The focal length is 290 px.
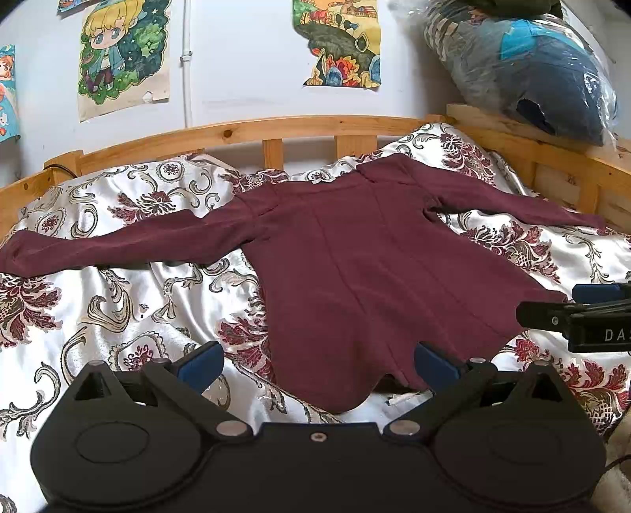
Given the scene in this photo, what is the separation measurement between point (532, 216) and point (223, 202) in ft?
2.022

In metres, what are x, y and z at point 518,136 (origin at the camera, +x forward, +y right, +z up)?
(0.560, 0.498, 0.342)

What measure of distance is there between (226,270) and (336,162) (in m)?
0.431

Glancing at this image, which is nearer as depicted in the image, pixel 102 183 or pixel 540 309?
pixel 540 309

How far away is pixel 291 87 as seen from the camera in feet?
2.176

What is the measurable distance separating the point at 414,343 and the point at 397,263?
0.518ft

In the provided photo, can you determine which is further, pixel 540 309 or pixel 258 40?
pixel 258 40

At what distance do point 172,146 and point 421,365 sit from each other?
2.225ft

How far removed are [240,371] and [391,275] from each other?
9.05 inches

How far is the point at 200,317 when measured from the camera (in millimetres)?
304

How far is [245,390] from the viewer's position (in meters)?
0.207

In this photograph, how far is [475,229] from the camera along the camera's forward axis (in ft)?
1.557

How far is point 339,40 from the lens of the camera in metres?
0.627

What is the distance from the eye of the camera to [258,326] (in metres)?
0.308

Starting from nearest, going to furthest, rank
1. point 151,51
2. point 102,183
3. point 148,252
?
point 148,252 < point 102,183 < point 151,51

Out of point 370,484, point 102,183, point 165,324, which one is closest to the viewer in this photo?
point 370,484

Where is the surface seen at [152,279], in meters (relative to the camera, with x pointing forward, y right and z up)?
(0.340, -0.215, -0.009)

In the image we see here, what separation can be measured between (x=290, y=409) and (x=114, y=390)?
0.145m

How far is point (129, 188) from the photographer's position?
0.436m

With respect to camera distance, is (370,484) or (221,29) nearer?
(370,484)

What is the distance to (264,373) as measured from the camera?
24.9cm

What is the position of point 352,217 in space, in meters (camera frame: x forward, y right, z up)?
(0.504, 0.057, 0.096)

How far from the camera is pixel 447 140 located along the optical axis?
0.625 metres
